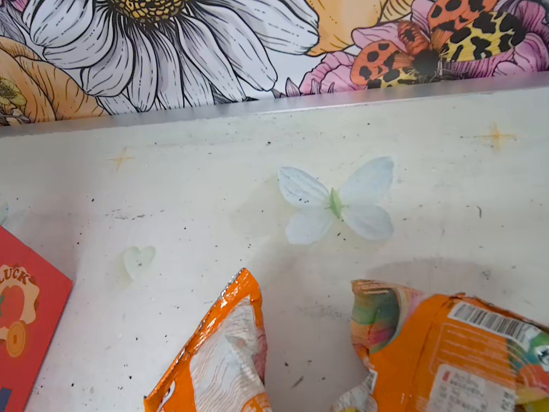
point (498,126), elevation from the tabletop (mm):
0
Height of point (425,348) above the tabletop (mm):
66
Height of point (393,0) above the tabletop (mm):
68
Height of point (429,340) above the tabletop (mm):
68
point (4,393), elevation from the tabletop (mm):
29
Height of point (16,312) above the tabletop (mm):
49
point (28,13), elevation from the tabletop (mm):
114
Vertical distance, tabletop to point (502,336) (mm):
79
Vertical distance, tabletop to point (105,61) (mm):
53
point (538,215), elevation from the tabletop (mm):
0
